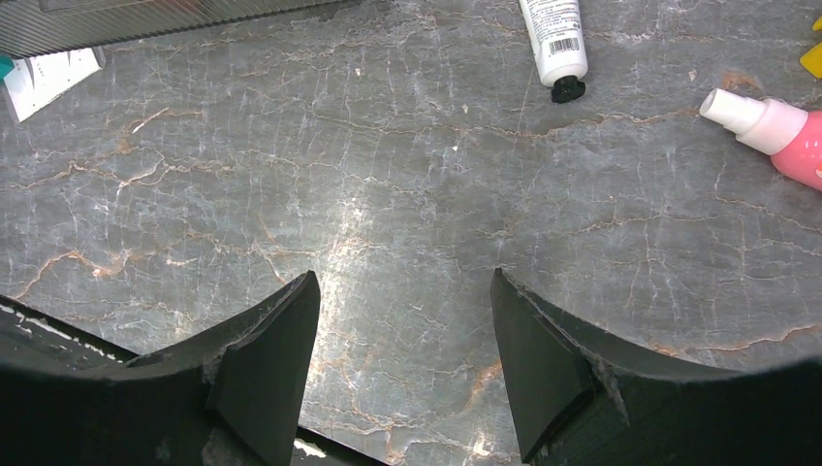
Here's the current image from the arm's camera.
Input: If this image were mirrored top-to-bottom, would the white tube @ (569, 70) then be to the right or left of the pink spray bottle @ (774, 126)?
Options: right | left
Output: left
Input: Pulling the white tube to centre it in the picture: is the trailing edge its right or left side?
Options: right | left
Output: right
